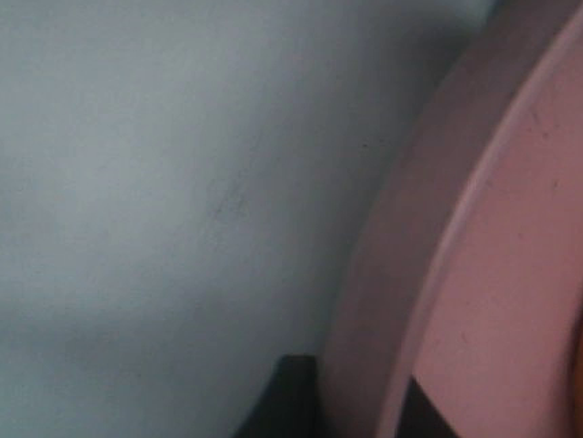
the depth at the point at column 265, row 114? 8.1 in.
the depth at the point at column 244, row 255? 8.4 in.
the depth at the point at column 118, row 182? 7.2 in.
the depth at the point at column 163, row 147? 7.4 in.
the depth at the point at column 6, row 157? 6.5 in.
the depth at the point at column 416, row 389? 3.8 in.
